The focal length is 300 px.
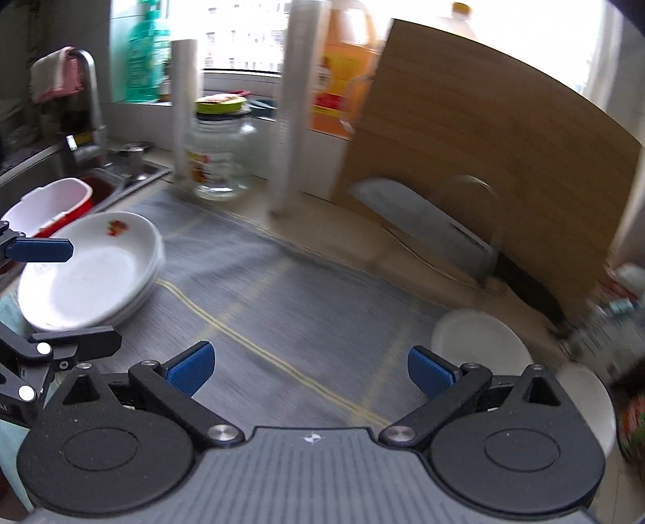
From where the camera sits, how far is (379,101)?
29.7 centimetres

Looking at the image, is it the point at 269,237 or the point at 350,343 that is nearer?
the point at 350,343

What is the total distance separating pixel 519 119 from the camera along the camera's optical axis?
23.6cm

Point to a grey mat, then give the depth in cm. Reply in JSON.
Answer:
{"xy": [282, 290], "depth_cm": 31.9}

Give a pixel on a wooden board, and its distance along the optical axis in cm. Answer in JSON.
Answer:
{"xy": [484, 161], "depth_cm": 27.0}

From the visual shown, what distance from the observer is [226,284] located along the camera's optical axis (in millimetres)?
314

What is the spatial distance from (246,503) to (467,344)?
27.4 cm

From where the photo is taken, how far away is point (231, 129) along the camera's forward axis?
1.258 ft

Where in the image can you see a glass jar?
(220, 157)

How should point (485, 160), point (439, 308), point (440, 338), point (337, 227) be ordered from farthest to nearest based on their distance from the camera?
point (337, 227), point (439, 308), point (485, 160), point (440, 338)

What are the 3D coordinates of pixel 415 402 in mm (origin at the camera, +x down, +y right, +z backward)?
(113, 91, -239)

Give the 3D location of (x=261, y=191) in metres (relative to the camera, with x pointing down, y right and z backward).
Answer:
(-0.136, -0.083, -0.473)

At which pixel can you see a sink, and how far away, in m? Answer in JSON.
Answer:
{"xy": [133, 171], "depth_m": 0.468}

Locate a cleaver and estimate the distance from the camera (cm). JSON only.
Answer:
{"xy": [423, 226], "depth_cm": 31.7}

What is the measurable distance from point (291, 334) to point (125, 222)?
246mm

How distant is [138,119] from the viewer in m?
0.57

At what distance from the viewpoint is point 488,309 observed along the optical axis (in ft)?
1.10

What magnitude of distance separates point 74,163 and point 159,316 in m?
0.50

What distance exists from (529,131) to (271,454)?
1.183ft

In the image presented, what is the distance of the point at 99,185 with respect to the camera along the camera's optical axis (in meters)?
0.47

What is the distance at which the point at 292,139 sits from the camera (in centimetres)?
35.5

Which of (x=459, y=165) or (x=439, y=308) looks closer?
(x=459, y=165)
